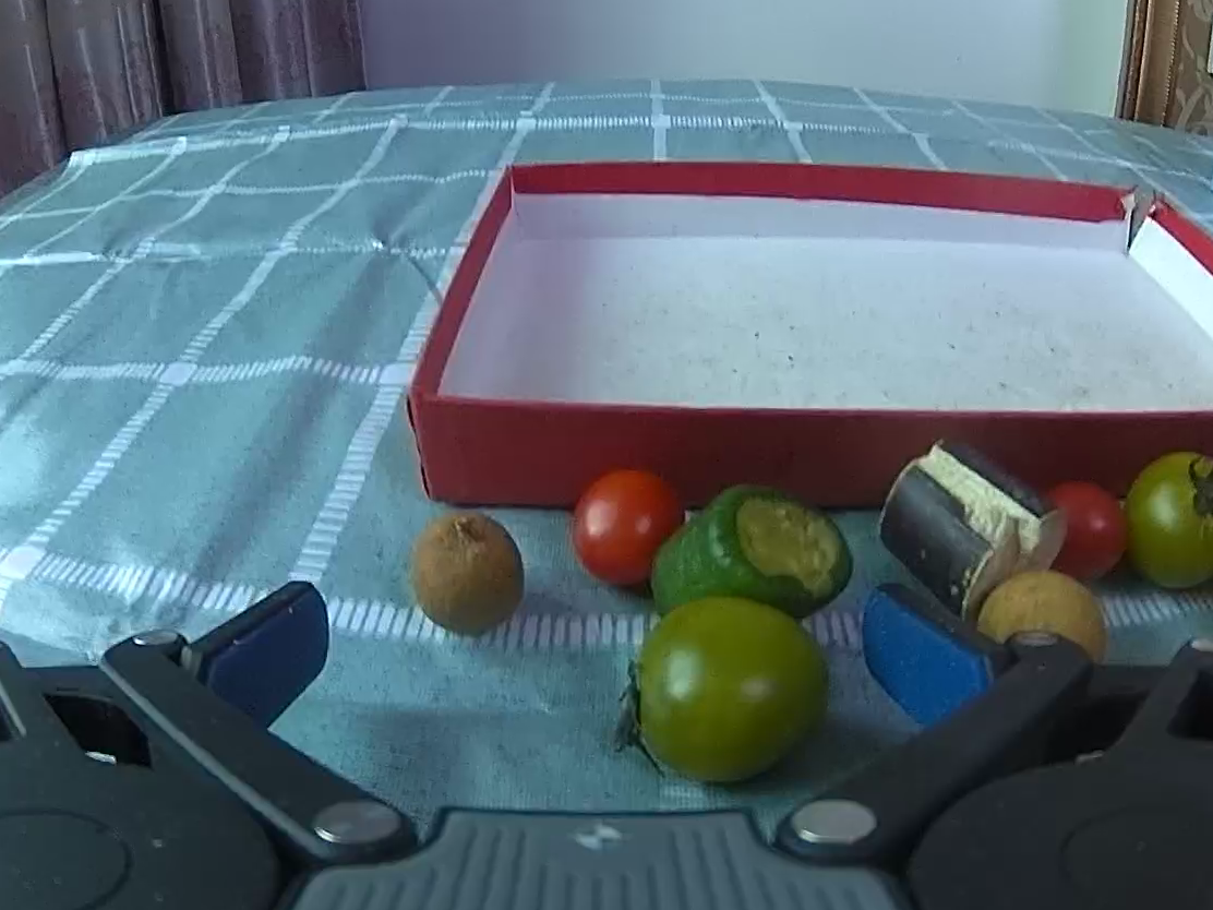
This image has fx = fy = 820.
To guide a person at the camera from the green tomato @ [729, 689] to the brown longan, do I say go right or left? left
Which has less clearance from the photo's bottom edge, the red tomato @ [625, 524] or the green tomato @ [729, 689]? the green tomato
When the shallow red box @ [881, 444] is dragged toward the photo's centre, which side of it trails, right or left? right
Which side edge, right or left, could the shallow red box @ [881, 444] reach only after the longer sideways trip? left
